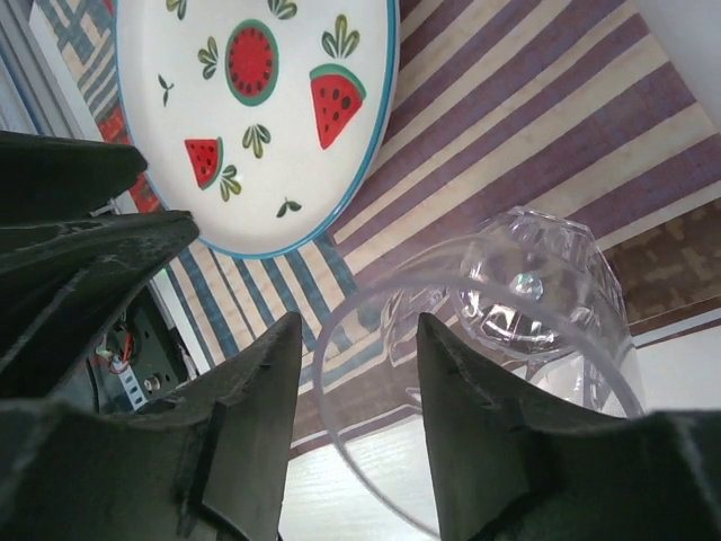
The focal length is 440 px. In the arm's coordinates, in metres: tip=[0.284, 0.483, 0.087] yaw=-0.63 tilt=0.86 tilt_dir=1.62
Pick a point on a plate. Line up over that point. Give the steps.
Plate: pixel (256, 100)
Where the gripper would land: (429, 283)
Offset right in the image ≈ -0.110 m
Offset up in the image ≈ 0.082 m
Image right, in the arm's axes = (cos(yaw), sin(yaw)) = (cos(-0.63), sin(-0.63)) = (0.808, -0.589)
Image up, in the arm's axes = (-sin(yaw), cos(yaw)) = (0.589, 0.808)
Move = offset right × image right + offset up × image up = -0.110 × (0.808, -0.589) + 0.082 × (0.589, 0.808) = (-0.041, 0.131) m
New position = tip + move = (0.284, 0.483) + (-0.041, 0.131) = (0.243, 0.614) m
Length of the move = √((-0.041)² + 0.131²) = 0.137 m
Already lined up (within 0.02 m)? 0.137 ≥ 0.02, so no
